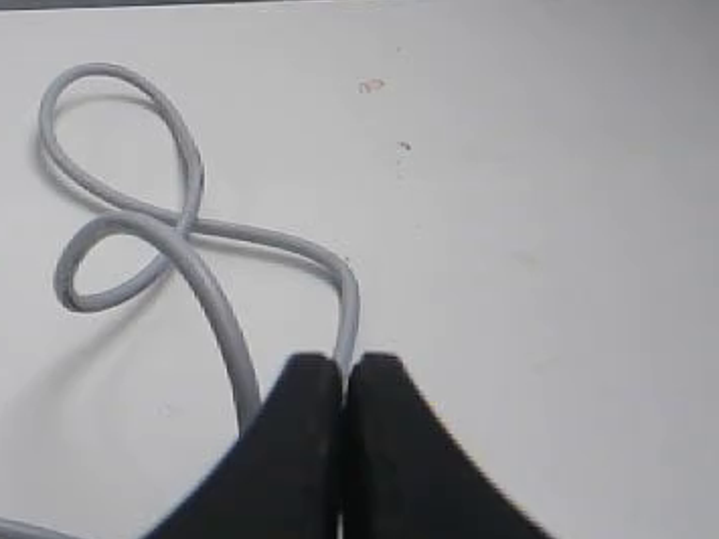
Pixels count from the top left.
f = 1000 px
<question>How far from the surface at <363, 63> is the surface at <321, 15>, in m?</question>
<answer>About 0.077 m, straight-line.</answer>
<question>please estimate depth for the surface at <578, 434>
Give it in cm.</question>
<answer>Roughly 36.4 cm from the viewpoint.</answer>
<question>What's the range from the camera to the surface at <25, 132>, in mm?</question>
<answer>Maybe 532 mm.</answer>
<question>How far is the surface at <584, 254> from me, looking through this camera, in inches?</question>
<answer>17.5 in.</answer>
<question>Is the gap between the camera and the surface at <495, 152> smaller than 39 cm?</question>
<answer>nope</answer>
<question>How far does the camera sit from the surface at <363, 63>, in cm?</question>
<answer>59.3 cm, roughly.</answer>
